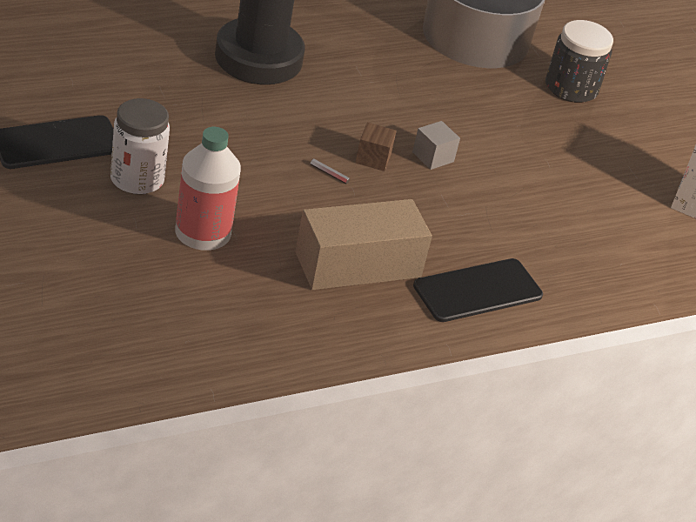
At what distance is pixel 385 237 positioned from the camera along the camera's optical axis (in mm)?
1821

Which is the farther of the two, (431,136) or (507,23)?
(507,23)

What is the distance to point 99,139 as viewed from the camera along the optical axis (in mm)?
1969

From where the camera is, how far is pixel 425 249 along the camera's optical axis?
1850 mm

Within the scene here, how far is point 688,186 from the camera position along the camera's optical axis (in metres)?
2.04

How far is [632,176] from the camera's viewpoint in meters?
2.11

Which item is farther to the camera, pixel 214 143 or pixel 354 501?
pixel 214 143

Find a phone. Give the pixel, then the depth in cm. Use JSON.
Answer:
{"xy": [478, 290], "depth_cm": 187.1}

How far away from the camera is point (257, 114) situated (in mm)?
2077

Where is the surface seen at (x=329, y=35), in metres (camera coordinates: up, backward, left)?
(0.333, -2.248, 0.028)

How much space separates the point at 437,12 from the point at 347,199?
40.8cm

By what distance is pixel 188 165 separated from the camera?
70.71 inches

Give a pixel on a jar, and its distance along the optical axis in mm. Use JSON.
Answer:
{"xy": [579, 61], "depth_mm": 2167}

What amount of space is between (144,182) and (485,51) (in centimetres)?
60.0

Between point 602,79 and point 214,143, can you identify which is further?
point 602,79

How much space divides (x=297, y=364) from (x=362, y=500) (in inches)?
7.98

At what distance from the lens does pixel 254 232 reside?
1.90 metres

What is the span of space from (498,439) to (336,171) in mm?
511

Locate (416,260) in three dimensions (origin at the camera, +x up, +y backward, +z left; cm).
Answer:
(0.1, -185.9, -8.3)
